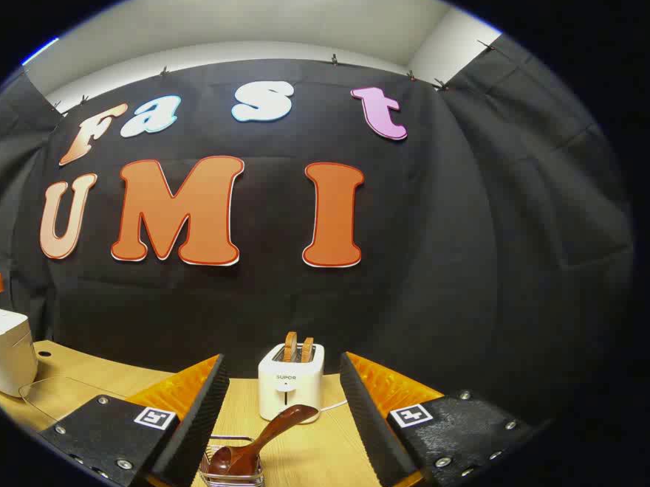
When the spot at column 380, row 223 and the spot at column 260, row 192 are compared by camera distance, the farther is the spot at column 380, row 223.
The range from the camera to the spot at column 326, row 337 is 60.1 cm.
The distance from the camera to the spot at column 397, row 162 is 70.0 cm.
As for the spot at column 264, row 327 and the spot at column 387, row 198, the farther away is the spot at column 387, row 198.
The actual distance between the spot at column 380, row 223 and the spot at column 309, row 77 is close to 66.8 cm.
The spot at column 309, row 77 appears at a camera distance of 68.0 cm.
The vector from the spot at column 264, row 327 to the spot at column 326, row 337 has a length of 17.3 cm.
